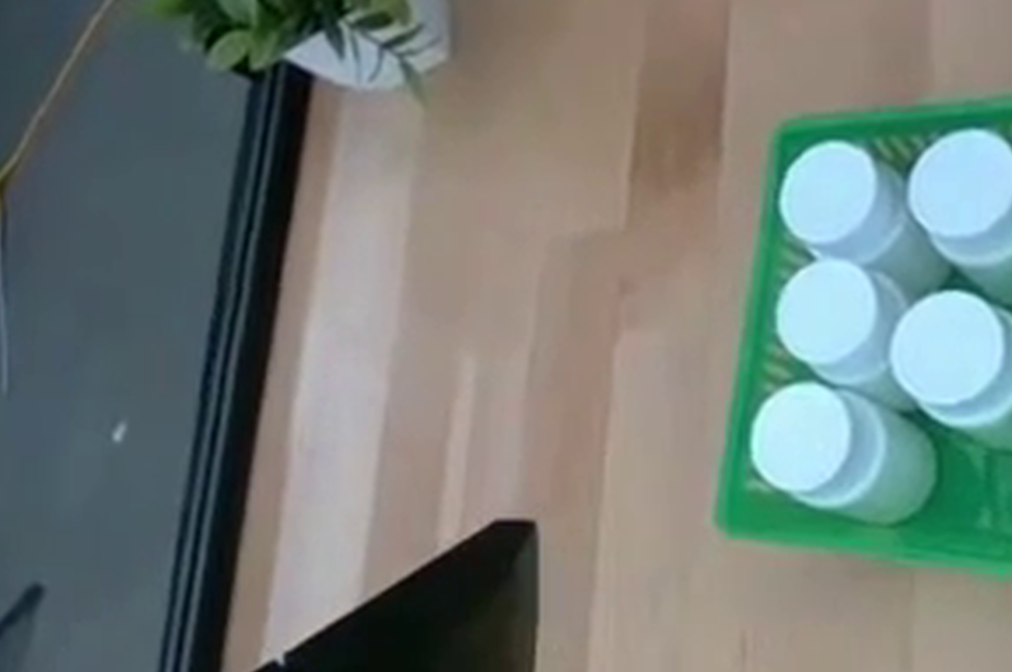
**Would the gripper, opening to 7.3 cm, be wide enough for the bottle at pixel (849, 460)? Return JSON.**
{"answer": true}

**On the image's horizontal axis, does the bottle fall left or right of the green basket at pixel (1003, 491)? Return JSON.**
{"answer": "left"}

